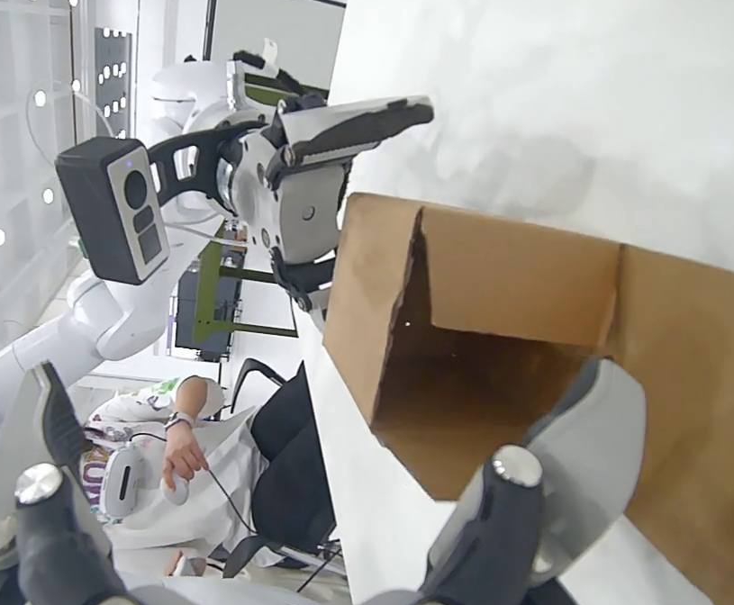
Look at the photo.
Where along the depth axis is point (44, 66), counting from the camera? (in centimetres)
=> 495.4 centimetres, roughly.
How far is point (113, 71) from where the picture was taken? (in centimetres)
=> Close to 538.6 centimetres.
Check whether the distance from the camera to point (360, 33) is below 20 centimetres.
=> No.
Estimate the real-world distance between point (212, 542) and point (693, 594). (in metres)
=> 1.050 metres
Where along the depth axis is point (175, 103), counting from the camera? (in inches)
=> That's 11.9 inches.
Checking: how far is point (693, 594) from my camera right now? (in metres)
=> I'd estimate 0.123 metres.
